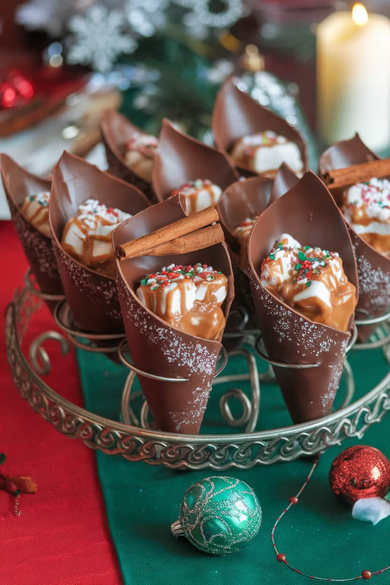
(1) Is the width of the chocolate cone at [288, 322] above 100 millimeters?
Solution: no
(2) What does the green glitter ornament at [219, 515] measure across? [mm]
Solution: 42 millimeters
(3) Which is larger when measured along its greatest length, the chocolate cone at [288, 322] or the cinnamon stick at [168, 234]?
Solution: the chocolate cone
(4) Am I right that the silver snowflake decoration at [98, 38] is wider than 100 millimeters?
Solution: no
